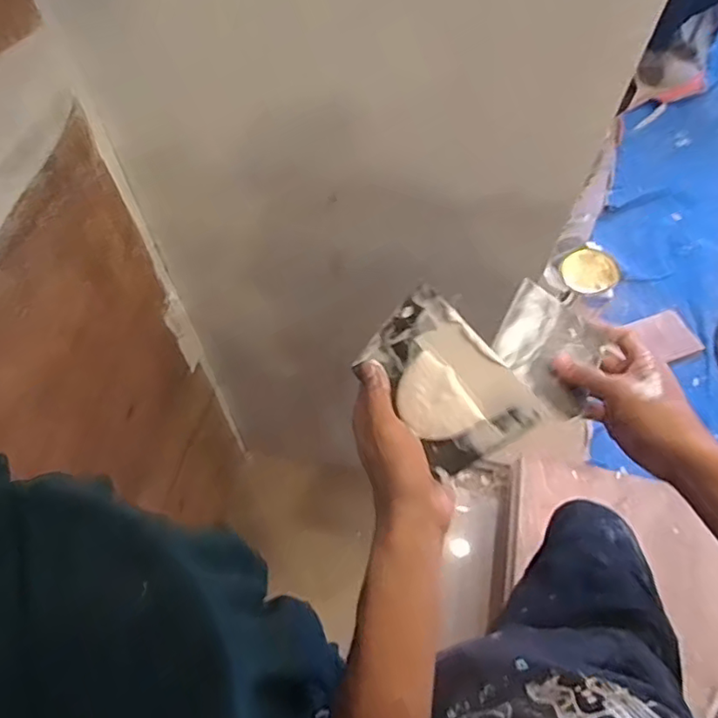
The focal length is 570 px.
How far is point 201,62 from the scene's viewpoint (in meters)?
0.579

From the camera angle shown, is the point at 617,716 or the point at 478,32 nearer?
the point at 617,716

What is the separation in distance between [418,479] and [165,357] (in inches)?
23.80

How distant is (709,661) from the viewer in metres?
1.260

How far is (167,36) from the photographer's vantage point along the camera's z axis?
21.95 inches

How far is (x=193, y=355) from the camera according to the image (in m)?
1.046

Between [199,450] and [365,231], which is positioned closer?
[365,231]

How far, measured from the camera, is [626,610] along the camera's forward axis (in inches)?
27.25

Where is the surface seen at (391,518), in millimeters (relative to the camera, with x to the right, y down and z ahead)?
(21, 109, 412)

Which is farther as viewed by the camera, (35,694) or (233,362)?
(233,362)

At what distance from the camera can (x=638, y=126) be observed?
2.136m

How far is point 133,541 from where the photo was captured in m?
0.339

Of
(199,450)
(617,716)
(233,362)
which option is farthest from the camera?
(199,450)

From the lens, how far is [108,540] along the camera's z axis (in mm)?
342

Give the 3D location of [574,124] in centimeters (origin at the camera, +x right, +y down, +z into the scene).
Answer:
(20.8, -22.9, 55.1)

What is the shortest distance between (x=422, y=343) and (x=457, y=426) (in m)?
0.069

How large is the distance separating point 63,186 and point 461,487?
1.241 meters

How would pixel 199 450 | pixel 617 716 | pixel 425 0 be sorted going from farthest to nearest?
pixel 199 450, pixel 425 0, pixel 617 716

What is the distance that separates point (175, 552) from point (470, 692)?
28.8cm

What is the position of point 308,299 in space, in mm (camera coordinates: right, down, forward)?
(-74, -88, 824)

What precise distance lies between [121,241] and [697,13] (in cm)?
259.1

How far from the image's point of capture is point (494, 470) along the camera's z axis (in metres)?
1.583

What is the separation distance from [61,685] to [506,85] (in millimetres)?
599
